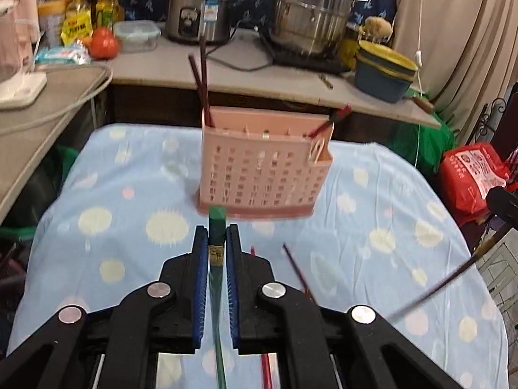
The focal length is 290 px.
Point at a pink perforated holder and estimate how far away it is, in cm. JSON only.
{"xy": [261, 169], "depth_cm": 37.8}
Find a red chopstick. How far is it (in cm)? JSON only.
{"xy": [267, 372], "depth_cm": 24.8}
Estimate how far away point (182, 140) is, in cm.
53.7
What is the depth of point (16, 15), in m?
0.510
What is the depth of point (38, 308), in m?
0.270
